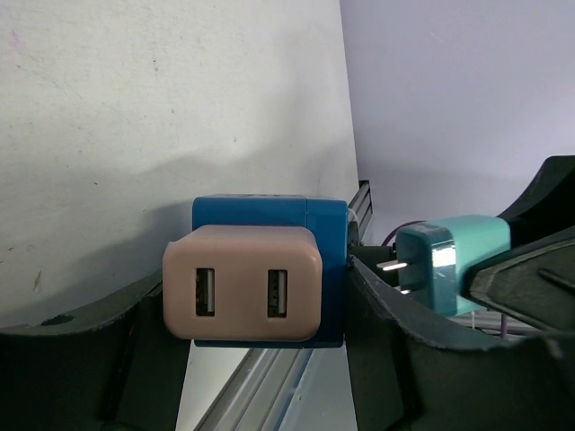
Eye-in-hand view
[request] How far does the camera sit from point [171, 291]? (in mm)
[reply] 90 millimetres
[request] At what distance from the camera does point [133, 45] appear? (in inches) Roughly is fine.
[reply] 6 inches
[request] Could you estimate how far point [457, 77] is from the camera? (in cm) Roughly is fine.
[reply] 59 centimetres
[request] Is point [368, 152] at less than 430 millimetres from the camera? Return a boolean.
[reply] false
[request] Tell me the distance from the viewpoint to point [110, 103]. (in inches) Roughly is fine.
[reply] 6 inches
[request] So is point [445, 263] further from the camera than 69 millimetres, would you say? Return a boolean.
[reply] true
